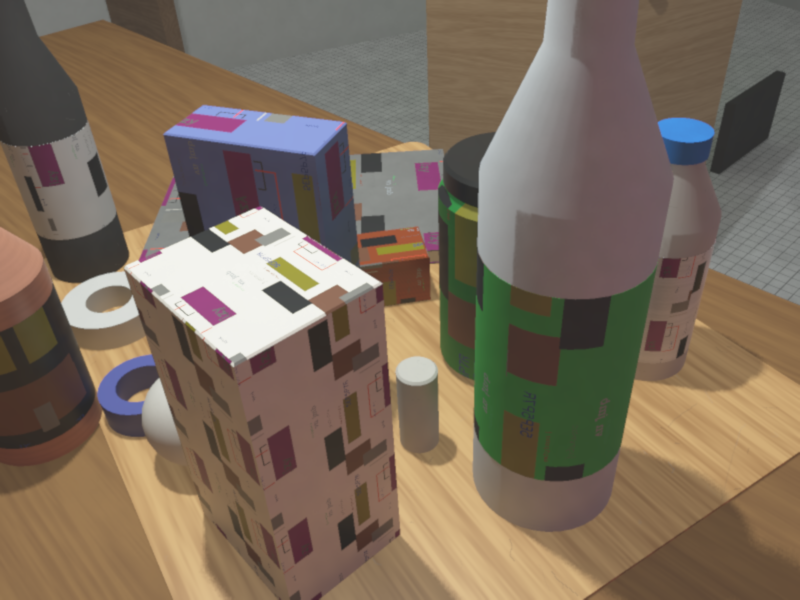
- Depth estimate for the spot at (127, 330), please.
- 51.2 cm
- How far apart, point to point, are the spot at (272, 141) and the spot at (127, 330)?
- 21.5 cm
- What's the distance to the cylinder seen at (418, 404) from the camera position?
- 40.4 cm
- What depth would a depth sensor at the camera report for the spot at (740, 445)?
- 42.4 cm
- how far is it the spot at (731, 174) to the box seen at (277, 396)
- 216.7 cm
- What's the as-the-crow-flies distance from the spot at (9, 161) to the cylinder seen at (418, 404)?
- 34.4 cm
